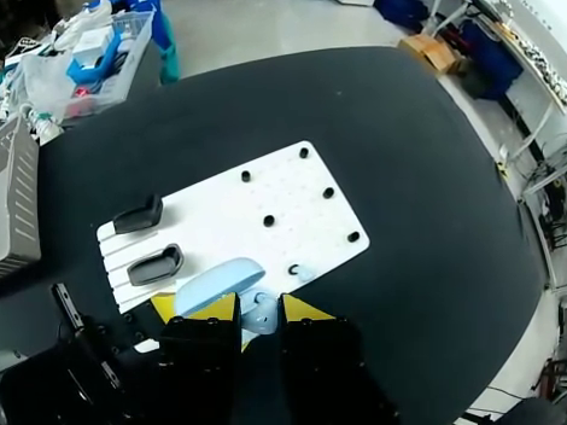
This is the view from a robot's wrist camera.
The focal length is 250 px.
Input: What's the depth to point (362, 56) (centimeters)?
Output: Depth: 43.6 centimeters.
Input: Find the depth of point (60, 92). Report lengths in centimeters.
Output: The camera is 46.3 centimeters from point (60, 92).
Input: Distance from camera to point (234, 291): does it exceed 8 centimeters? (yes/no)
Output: yes
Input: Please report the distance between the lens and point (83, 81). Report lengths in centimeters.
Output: It's about 44.4 centimeters away.
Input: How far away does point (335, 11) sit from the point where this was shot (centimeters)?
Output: Point (335, 11) sits about 184.4 centimeters away.
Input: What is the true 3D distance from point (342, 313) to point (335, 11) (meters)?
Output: It's about 2.605 meters.
